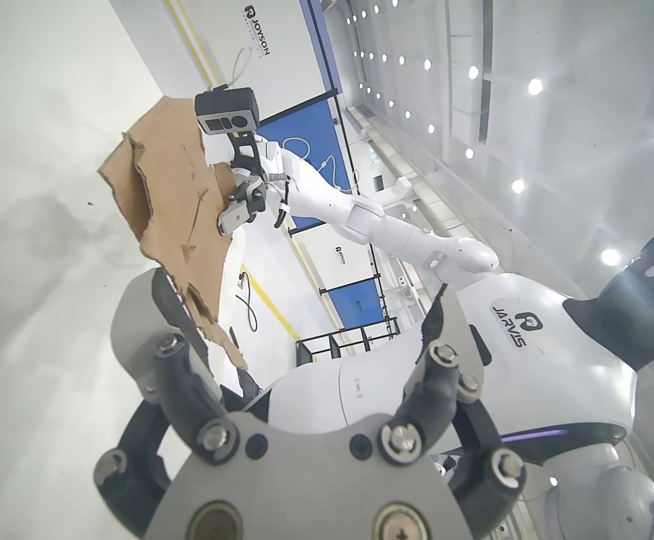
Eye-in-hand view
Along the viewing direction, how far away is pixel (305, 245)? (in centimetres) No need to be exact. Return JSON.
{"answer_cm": 407}
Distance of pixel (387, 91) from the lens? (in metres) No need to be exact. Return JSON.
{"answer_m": 5.91}
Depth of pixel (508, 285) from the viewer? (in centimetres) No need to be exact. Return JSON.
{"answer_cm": 41}
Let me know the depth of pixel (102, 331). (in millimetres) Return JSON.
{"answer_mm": 268}
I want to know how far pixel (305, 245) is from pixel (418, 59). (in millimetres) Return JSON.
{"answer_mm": 4374}
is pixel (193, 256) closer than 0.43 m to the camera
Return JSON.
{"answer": true}
